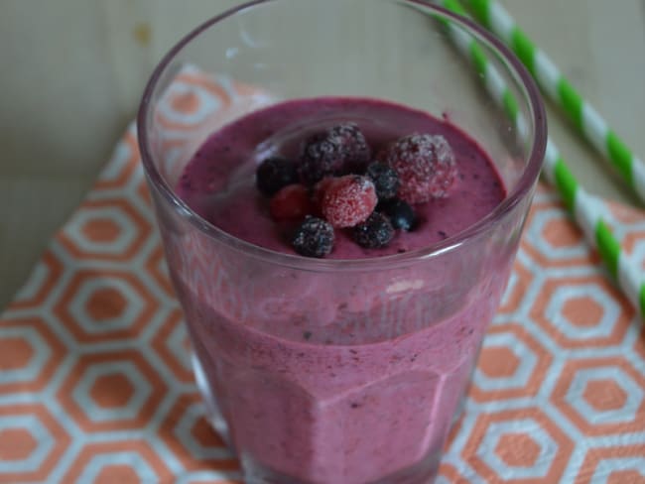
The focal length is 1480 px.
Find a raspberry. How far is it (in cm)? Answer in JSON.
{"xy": [422, 167], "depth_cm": 33.0}
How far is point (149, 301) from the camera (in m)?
0.418
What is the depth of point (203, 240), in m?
0.314
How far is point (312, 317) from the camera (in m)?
0.315
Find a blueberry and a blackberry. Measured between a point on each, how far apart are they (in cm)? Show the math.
Blueberry: pixel (275, 175), depth ≈ 33.6 cm
Blackberry: pixel (332, 153), depth ≈ 33.4 cm
Offset across the image ≈ 1.4 cm
Depth offset = 33.6 - 33.4 = 0.2 cm
Straight-line distance = √(offset across the image² + depth offset²) = √(1.4² + 0.2²) = 1.4 cm
